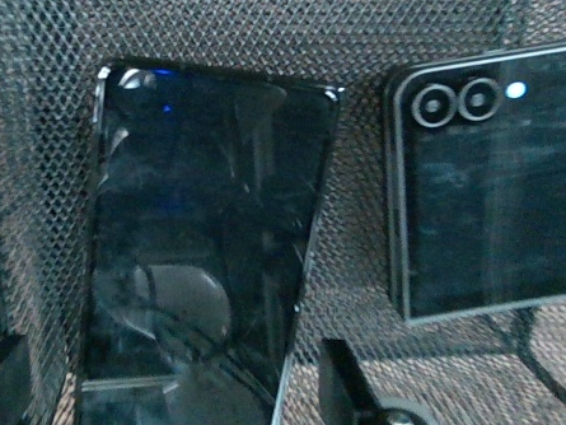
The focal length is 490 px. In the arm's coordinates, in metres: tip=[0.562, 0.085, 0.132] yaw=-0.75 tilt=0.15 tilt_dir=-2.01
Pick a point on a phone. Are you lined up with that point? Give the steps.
Phone: at (501, 138)
Going straight down, the gripper lands at: (179, 350)
Gap right in the picture ≈ 0.096 m
Gap up in the picture ≈ 0.072 m
Picture right, in the arm's axes = (cos(yaw), sin(yaw)) = (cos(-0.75), sin(-0.75)) = (0.732, -0.682)
Picture up, in the arm's axes = (-sin(yaw), cos(yaw)) = (0.682, 0.732)
Move = gap right · picture right + gap up · picture up = 0.096 · (0.732, -0.682) + 0.072 · (0.682, 0.732) = (0.119, -0.013) m
Goal = tip + move = (0.562, 0.085) + (0.119, -0.013) = (0.681, 0.072) m
Length of the move = √(0.119² + (-0.013)²) = 0.120 m
Lined up (within 0.02 m)? 0.120 ≥ 0.02, so no
